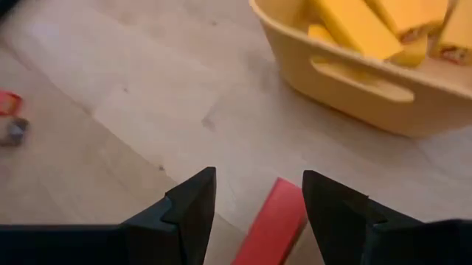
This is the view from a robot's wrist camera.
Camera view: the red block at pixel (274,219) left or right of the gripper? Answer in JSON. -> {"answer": "right"}
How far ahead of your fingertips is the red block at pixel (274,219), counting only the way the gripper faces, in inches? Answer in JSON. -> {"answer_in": 0.8}
